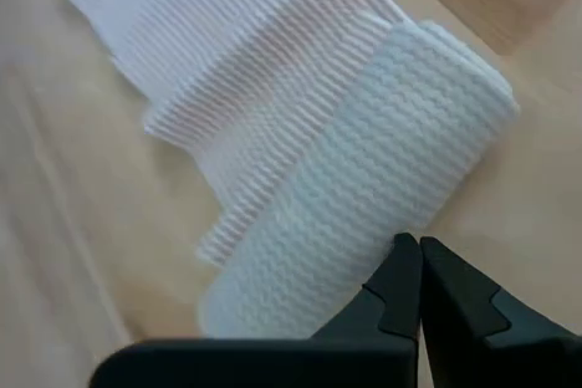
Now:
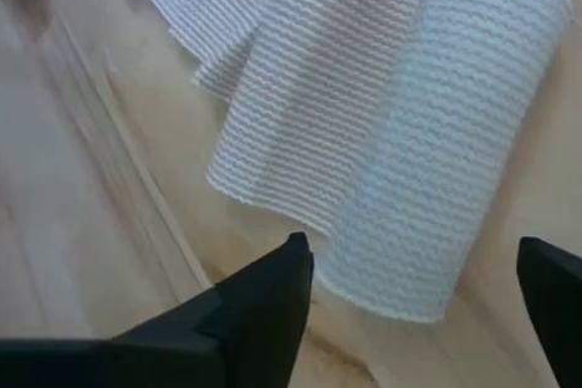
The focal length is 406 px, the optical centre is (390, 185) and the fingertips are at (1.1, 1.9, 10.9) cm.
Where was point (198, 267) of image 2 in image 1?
[120, 324]
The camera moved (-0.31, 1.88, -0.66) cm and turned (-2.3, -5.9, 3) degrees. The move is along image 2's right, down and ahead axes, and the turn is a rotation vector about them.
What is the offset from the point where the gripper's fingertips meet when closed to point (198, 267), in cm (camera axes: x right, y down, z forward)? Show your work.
Same point in image 1: (120, 324)
Lens distortion: small
Corrected for the turn = (120, 324) rotated by (2.3, 5.9, -3) degrees = (186, 310)
Disparity in y = 310 - 267 = 43 px
Pixels from centre = 310 - 185 = 125 px
Depth = (focal length · move down - pixels from centre · move ahead) / disparity = (406 · 1.88 - 125 · (-0.66)) / 43 = (763.28 - (-82.5)) / 43 = 845.78 / 43 = 19.7 cm
Right of the camera = (x - centre x) · depth / focal length = (198 - 390) · 19.7 / 406 = -9.3 cm
Down from the camera = (y - centre y) · depth / focal length = (267 - 185) · 19.7 / 406 = 4.0 cm
Offset = (right, down, depth) - fingertips = (-9.3, 4.0, 19.7) - (1.1, 1.9, 10.9) = (-10.4, 2.1, 8.8) cm
If I closed now, would that point be between the fingertips? no
